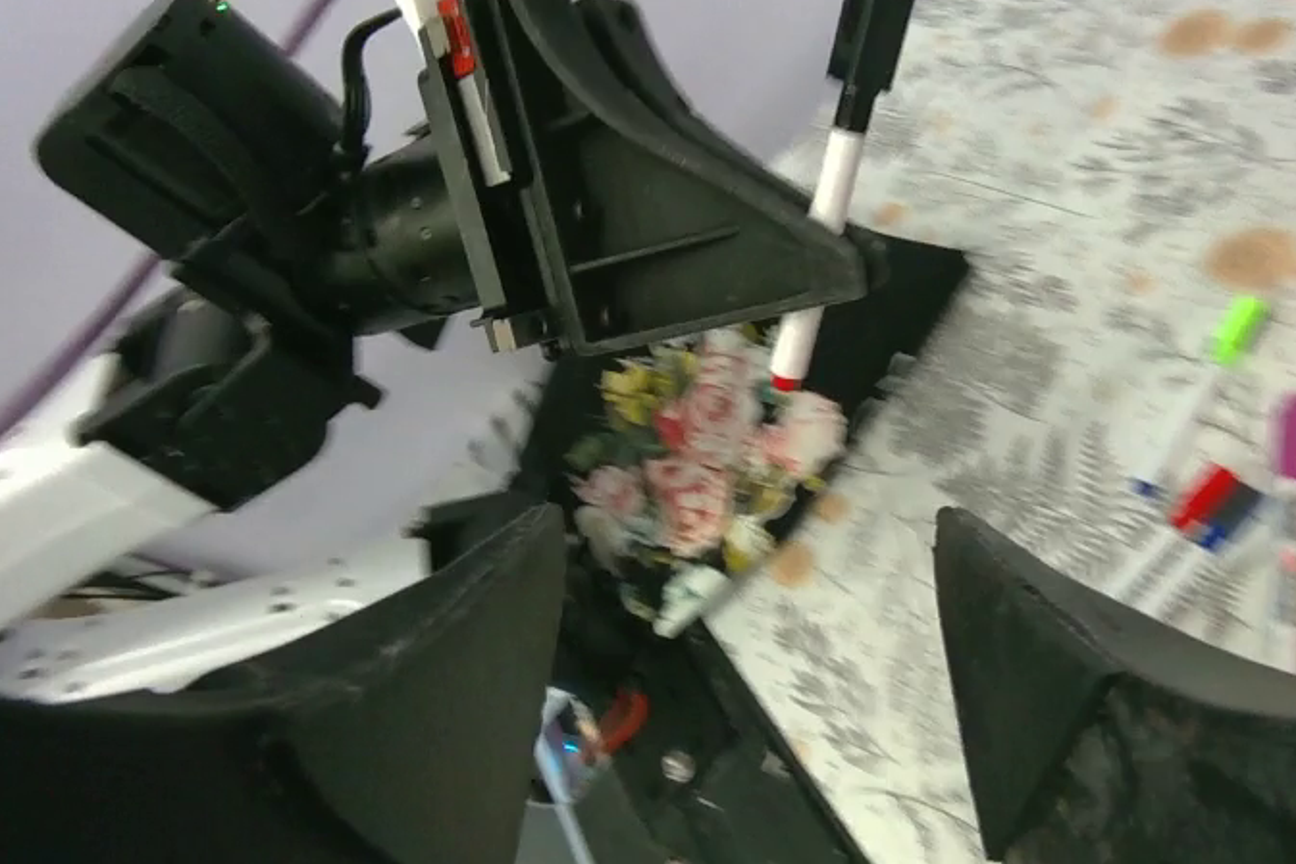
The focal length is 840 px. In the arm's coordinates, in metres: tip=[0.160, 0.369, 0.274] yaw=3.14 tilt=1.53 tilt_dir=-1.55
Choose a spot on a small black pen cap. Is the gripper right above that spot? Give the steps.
Small black pen cap: at (875, 18)
Spot straight below the gripper: (1146, 808)
Gap right in the picture ≈ 0.043 m, ignoring height (the point only appears left of the landing spot because of the viewpoint)
Gap up in the picture ≈ 0.108 m
Picture right, in the arm's axes = (cos(yaw), sin(yaw)) = (cos(3.14), sin(3.14)) = (-1.000, 0.002)
Picture up, in the arm's axes = (-sin(yaw), cos(yaw)) = (-0.002, -1.000)
Move = gap right × picture right + gap up × picture up = 0.043 × (-1.000, 0.002) + 0.108 × (-0.002, -1.000) = (-0.043, -0.108) m
New position = tip + move = (0.160, 0.369) + (-0.043, -0.108) = (0.117, 0.261) m
Distance to move = √((-0.043)² + (-0.108)²) = 0.116 m
Lined up (within 0.02 m)? 0.116 ≥ 0.02, so no
